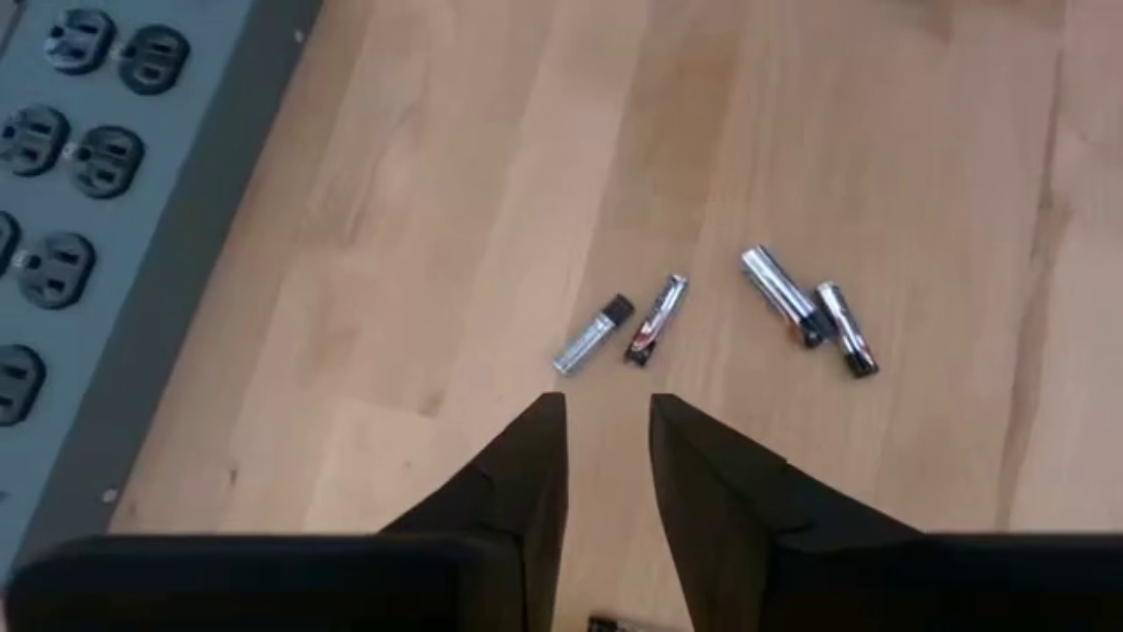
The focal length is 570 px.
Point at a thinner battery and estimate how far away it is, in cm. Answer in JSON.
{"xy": [644, 341], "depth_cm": 24.2}
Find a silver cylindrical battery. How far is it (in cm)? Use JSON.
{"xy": [618, 309], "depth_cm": 25.1}
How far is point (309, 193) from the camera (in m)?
0.278
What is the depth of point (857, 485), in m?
0.231
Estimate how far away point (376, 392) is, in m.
0.258
